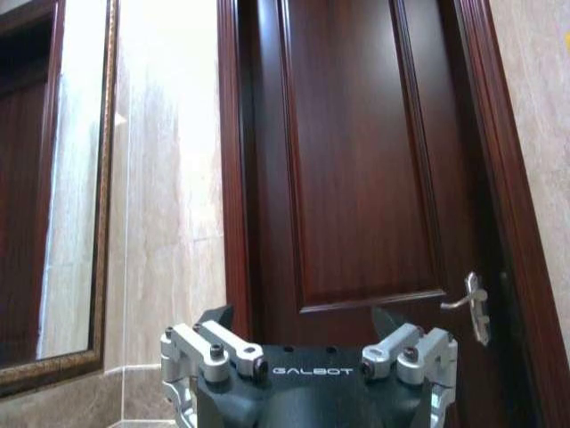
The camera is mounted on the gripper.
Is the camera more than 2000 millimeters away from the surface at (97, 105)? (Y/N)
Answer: N.
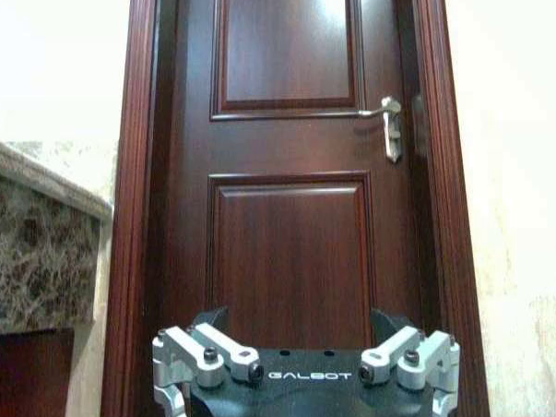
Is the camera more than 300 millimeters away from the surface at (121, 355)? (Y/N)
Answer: Y.
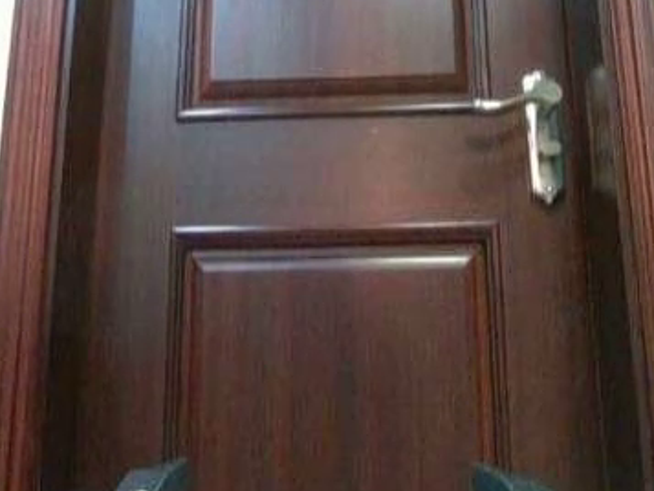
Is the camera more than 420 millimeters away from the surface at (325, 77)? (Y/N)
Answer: Y.
